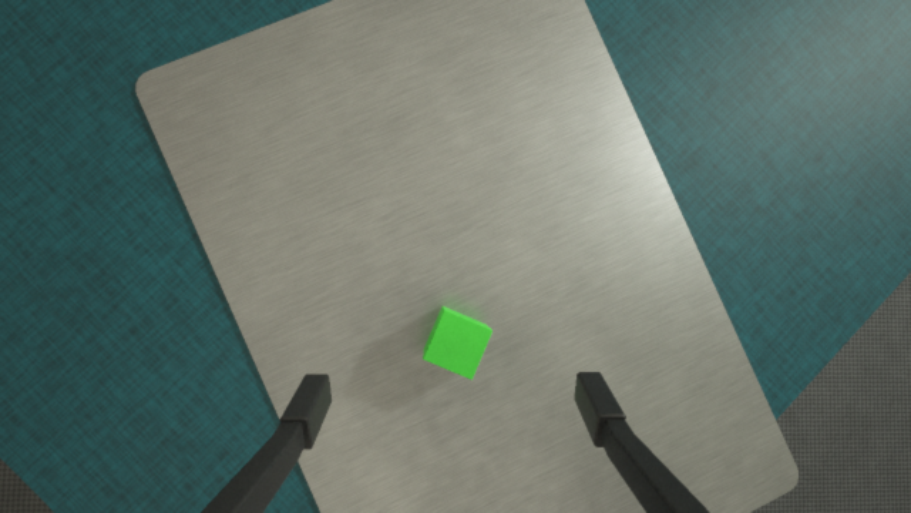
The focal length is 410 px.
fingers -> the spot at x=548, y=438: lateral, vertical, depth in inches? Answer in a sentence.
The hand-frame displacement from the fingertips to the spot at x=548, y=438 is 2.6 in to the right, 4.5 in down and 3.9 in forward.
For the fingers to point straight at the spot at x=426, y=490, how much horizontal and vertical travel is needed in inches? Answer in a sentence.
The gripper is lined up with the spot at x=426, y=490 once it moves 0.7 in to the left and 5.6 in down.
Tell me how far into the scene the block at x=457, y=342 sits, measured from the camera. Answer in inches. Answer in a sentence.
The camera is separated from the block at x=457, y=342 by 9.7 in.
To point my fingers straight at the spot at x=457, y=441, up or down in my image? Answer in a sentence.
Going by the hand-eye camera, the hand must shift toward the spot at x=457, y=441 down.
The spot at x=457, y=441 — depth in inches? Answer in a sentence.
From the viewpoint of this photo, the spot at x=457, y=441 is 10.8 in away.
